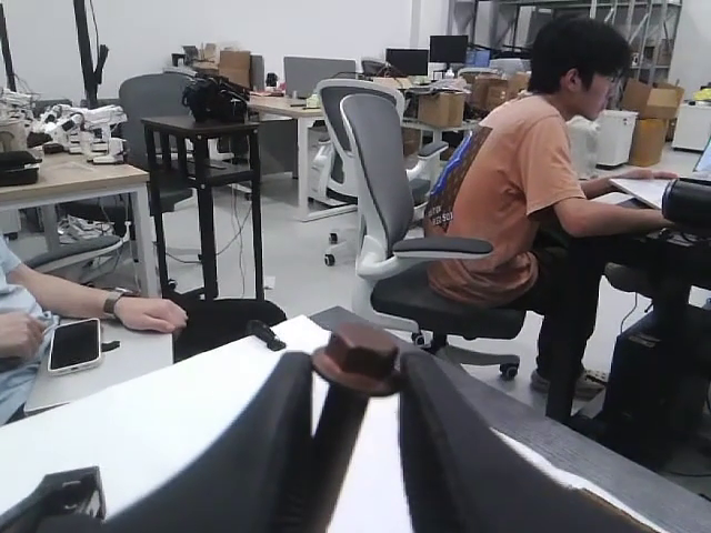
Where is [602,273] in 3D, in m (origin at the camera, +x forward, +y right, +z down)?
(1.427, 0.638, 0.085)

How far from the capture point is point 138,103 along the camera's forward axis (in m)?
2.739

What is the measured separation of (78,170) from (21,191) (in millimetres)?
245

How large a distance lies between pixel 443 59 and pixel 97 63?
4639mm

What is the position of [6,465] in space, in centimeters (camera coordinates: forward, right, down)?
(52.2, -33.4, 21.4)

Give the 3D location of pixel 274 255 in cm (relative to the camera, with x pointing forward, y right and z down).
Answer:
(303.5, -45.7, 8.3)

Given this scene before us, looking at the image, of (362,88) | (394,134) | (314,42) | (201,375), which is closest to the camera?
(201,375)

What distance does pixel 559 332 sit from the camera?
145.3 cm

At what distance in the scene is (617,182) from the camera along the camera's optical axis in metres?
1.660

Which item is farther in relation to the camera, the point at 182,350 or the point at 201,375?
the point at 182,350

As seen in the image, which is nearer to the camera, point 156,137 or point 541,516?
point 541,516

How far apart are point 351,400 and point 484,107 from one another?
365.8cm

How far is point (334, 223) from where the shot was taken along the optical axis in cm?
358.7

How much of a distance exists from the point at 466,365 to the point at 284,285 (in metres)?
1.039

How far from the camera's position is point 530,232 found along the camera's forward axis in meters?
1.462

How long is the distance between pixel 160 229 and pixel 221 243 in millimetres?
724

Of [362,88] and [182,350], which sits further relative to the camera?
[362,88]

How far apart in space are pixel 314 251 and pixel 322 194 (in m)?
0.353

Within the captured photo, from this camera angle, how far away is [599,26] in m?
1.376

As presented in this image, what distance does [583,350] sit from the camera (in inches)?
58.34

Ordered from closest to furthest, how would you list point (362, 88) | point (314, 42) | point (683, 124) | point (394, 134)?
point (394, 134), point (362, 88), point (314, 42), point (683, 124)

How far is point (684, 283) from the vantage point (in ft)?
3.813

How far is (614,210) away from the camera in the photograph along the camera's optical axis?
47.89 inches
